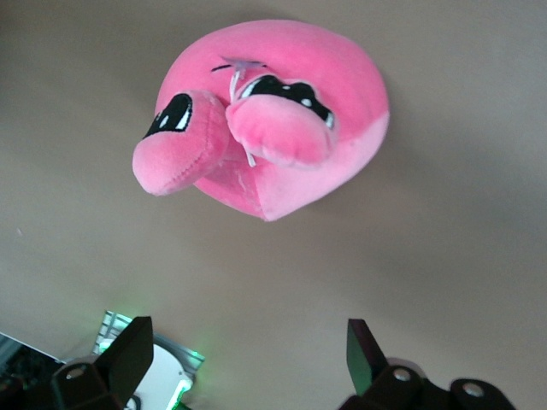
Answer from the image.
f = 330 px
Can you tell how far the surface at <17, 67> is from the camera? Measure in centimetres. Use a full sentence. The surface at <17, 67> is at a depth of 36.5 centimetres.
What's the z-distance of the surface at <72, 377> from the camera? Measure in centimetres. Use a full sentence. In this image, the depth of the surface at <72, 377> is roughly 10.3 centimetres.
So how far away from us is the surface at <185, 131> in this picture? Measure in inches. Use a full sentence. Looking through the camera, the surface at <185, 131> is about 6.4 inches away.
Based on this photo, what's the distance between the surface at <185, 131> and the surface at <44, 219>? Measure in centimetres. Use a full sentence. The estimated distance from the surface at <44, 219> to the surface at <185, 131> is 44.2 centimetres.
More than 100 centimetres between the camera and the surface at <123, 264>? Nope
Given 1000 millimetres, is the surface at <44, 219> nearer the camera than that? Yep
